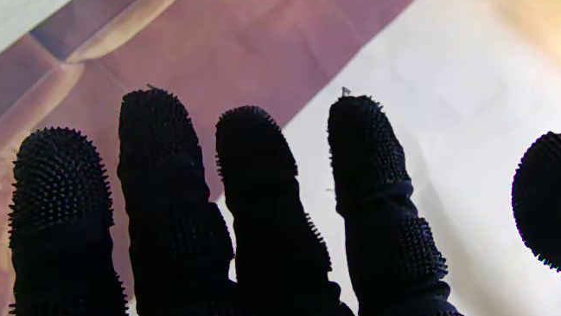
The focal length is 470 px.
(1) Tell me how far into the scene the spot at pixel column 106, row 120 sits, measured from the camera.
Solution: 75 cm.
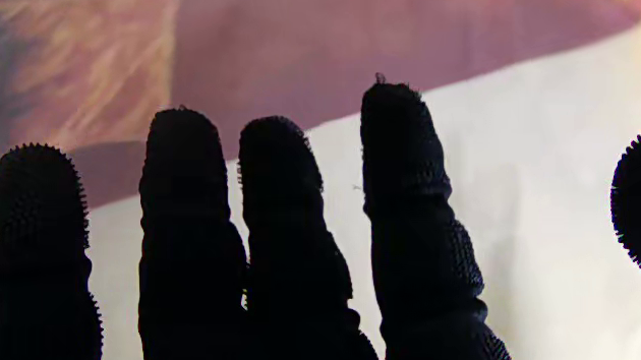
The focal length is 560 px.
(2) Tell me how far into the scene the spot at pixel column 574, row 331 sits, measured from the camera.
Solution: 96 cm.
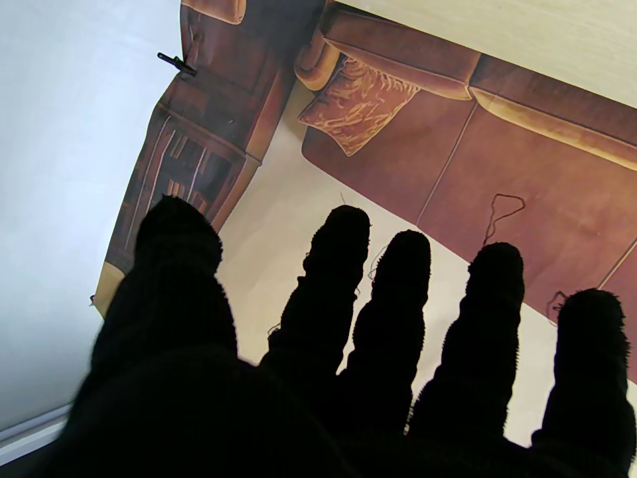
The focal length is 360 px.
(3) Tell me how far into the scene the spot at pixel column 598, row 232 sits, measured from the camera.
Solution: 57 cm.
